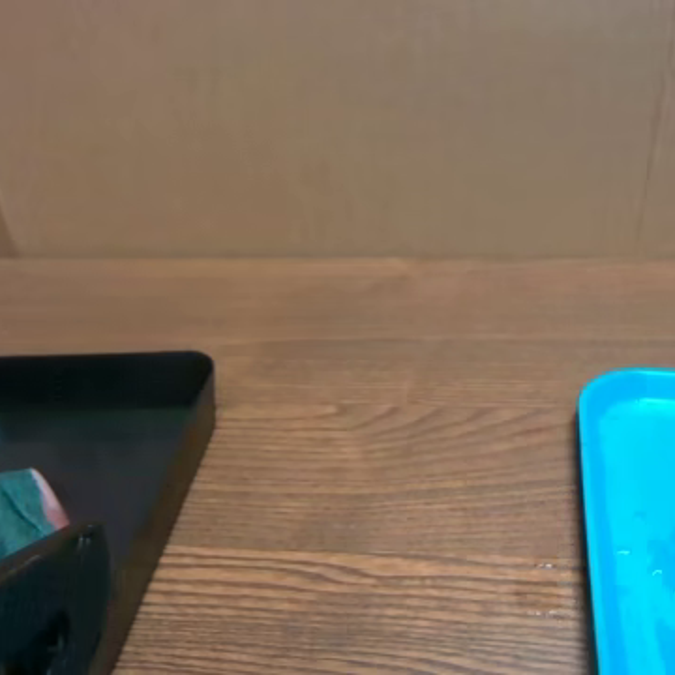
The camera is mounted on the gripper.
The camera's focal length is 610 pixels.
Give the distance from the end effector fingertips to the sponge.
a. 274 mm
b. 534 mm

a

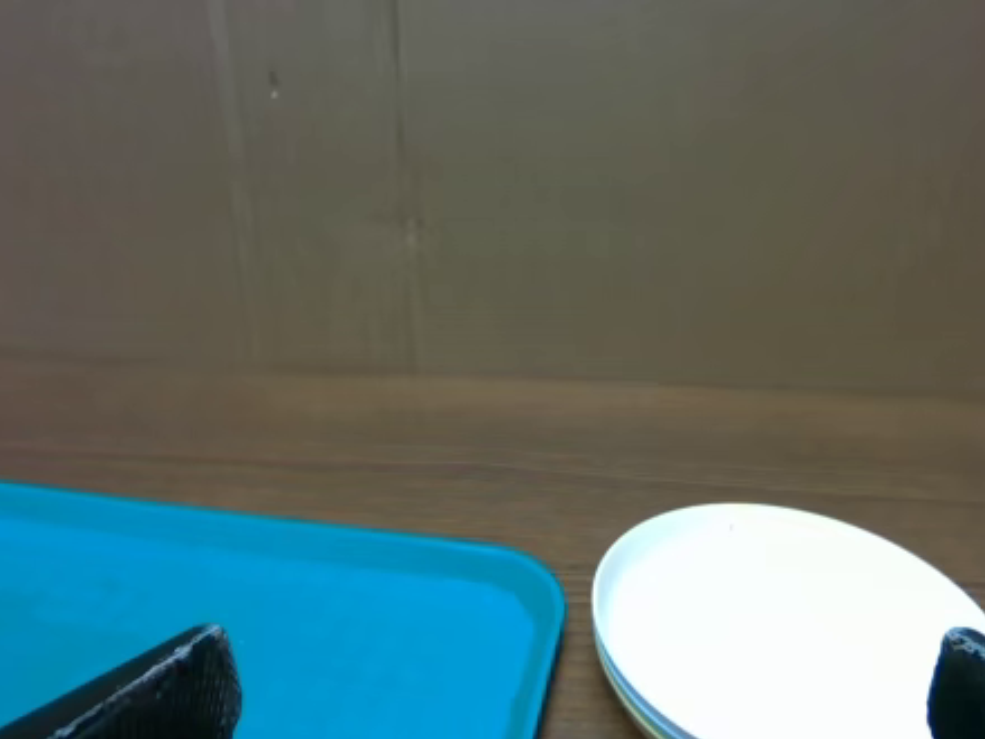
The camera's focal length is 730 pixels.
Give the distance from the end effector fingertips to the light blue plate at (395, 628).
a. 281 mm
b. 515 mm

a

